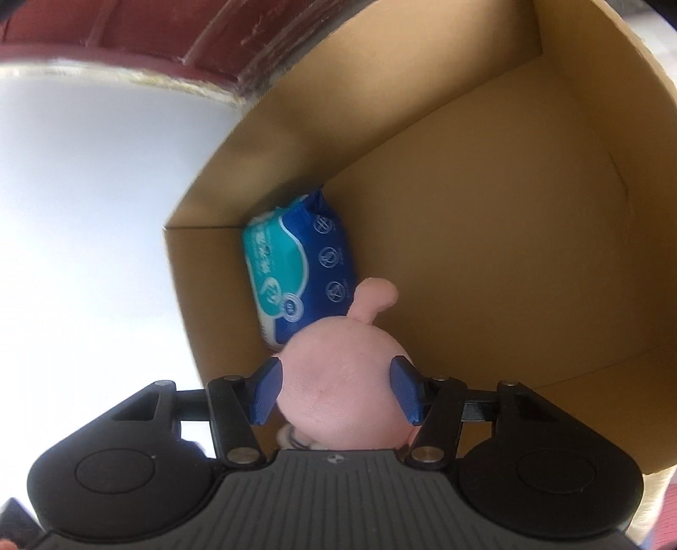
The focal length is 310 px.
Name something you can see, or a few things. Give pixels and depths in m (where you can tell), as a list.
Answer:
- wipes pack (296,279): 0.219 m
- box (508,212): 0.172 m
- toy (343,389)

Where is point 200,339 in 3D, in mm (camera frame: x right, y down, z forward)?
(-107, 38, 234)

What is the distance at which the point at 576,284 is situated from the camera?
15.1 cm

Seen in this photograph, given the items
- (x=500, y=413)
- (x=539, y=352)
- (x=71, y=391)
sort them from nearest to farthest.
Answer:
(x=500, y=413) → (x=539, y=352) → (x=71, y=391)

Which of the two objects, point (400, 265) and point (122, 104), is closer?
point (400, 265)

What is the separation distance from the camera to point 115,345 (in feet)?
1.837

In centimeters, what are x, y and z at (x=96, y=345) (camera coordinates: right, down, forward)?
(-50.8, 11.6, 52.8)

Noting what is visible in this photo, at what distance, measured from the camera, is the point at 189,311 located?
0.234 m

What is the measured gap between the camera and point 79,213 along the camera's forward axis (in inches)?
21.22

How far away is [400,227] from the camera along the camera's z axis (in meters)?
0.220

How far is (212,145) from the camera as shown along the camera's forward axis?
85.4 centimetres

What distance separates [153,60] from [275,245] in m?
0.877

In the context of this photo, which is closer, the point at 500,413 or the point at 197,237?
the point at 500,413

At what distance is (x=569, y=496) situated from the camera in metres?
0.038

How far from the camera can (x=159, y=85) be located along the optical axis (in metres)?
0.716

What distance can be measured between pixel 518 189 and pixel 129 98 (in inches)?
39.16

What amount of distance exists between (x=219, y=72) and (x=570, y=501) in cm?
112.8

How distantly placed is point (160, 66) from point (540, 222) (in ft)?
3.304
